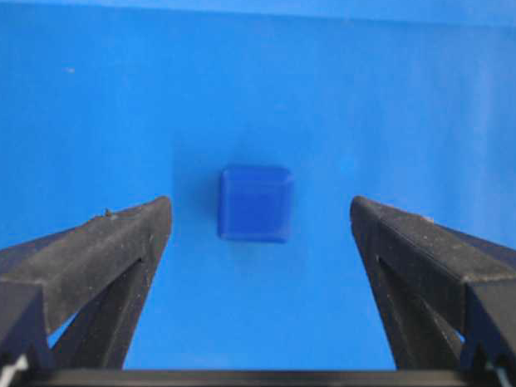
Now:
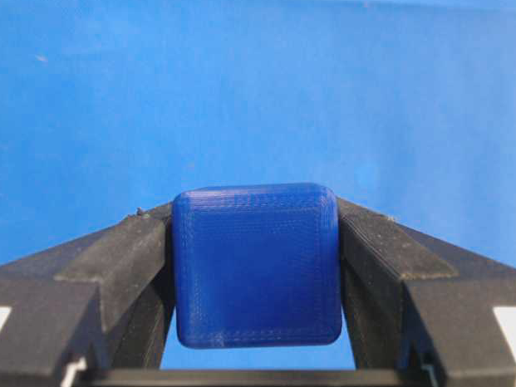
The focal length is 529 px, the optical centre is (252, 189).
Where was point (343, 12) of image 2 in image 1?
[327, 26]
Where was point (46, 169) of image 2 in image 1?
[80, 163]
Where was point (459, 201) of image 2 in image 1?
[423, 184]
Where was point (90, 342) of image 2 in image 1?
on the gripper
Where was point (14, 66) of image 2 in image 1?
[49, 77]
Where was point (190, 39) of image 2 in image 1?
[197, 51]
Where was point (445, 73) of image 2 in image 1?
[414, 77]
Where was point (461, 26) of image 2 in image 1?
[429, 36]
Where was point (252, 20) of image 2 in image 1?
[249, 34]
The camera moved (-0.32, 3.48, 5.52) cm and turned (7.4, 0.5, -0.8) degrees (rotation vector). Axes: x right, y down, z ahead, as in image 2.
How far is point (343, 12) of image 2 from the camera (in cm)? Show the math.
Match in image 1: (327, 26)
Lens distortion: small
Without the rotation = (327, 26) rotated by (-7.4, -0.5, 0.8) degrees = (322, 99)
Shift in y = 99 - 12 = 87 px
Pixels from centre = 99 - 189 = -90 px
Depth = (focal length * move down - pixels from centre * move ahead) / shift = (529 * 3.48 - (-90) * 5.52) / 87 = (1840.92 - (-496.8)) / 87 = 2337.72 / 87 = 26.9 cm
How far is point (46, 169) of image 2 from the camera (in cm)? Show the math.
Match in image 1: (80, 163)
Lens distortion: small
Without the rotation = (80, 163) rotated by (-7.4, -0.5, 0.8) degrees = (74, 229)
Shift in y = 229 - 169 = 60 px
Pixels from centre = 229 - 189 = 40 px
Depth = (focal length * move down - pixels from centre * move ahead) / shift = (529 * 3.48 - 40 * 5.52) / 60 = (1840.92 - 220.8) / 60 = 1620.12 / 60 = 27.0 cm
